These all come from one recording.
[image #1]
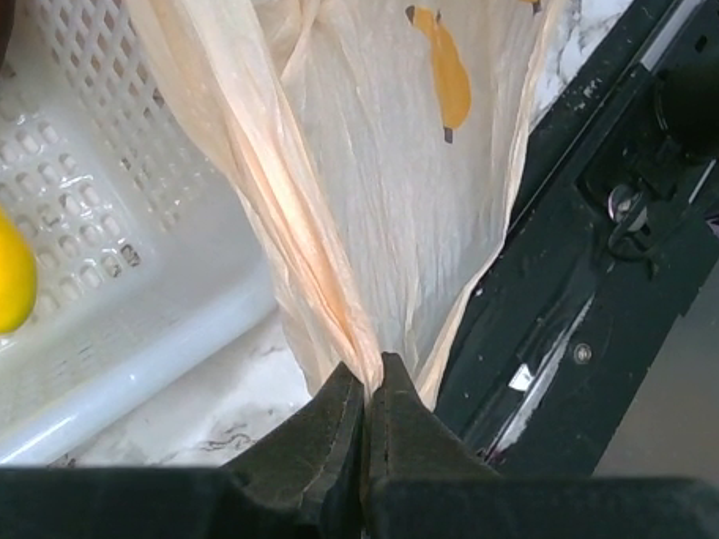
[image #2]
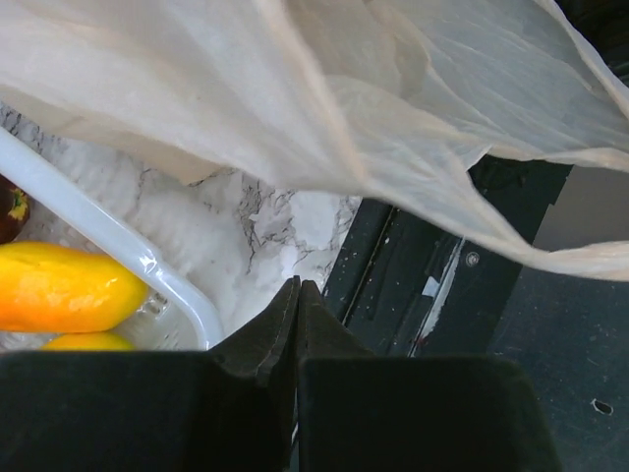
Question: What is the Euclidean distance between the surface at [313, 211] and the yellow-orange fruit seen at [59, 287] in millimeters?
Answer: 175

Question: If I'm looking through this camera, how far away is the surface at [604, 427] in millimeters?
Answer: 359

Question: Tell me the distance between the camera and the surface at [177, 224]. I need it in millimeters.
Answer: 290

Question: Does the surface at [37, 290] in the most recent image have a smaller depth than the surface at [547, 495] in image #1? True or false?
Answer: False.

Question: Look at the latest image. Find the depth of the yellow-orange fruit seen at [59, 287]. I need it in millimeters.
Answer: 227

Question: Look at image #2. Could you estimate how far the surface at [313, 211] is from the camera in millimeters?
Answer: 302

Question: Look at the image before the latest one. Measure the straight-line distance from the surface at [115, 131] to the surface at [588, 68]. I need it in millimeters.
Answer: 294

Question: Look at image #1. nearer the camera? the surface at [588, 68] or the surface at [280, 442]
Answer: surface at [280, 442]

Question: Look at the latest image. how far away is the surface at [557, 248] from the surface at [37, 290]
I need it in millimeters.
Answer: 390

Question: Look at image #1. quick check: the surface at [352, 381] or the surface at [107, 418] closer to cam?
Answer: surface at [352, 381]

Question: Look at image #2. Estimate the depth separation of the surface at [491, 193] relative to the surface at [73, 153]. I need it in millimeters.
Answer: 43

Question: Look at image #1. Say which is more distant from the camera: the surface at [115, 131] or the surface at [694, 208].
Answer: surface at [694, 208]

